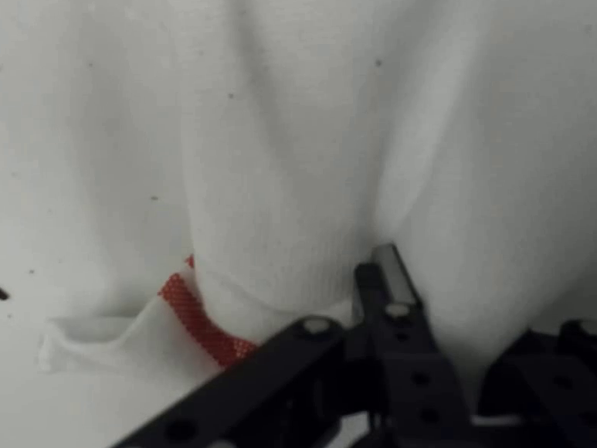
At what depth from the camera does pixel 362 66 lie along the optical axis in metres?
0.153

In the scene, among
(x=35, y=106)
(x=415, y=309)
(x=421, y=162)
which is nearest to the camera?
(x=415, y=309)

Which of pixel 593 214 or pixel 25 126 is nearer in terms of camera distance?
pixel 593 214

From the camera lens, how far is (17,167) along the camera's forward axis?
187 millimetres

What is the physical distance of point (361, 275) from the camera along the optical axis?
158 mm

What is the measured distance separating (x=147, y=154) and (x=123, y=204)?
2.0cm

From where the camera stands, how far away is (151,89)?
0.171 meters

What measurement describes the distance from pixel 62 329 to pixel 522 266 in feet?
0.519

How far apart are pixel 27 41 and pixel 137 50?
3.4cm

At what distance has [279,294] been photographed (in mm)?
174

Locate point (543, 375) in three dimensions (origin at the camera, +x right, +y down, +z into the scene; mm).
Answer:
(43, 27, 100)

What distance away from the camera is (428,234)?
0.476ft

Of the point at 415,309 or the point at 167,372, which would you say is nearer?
the point at 415,309

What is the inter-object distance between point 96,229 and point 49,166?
0.082ft

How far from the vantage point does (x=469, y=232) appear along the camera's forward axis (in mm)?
135

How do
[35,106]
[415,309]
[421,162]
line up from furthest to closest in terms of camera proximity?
[35,106] > [421,162] > [415,309]

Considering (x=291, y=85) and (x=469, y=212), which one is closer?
(x=469, y=212)

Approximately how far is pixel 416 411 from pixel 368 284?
6.6cm

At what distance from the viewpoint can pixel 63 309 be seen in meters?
0.205

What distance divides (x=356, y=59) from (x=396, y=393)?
0.094 metres

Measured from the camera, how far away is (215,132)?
164 millimetres

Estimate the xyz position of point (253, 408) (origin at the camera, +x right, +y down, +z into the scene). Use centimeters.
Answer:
(-0.7, 3.1, 9.4)

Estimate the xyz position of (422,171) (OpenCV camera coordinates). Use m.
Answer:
(0.033, -0.014, 0.152)
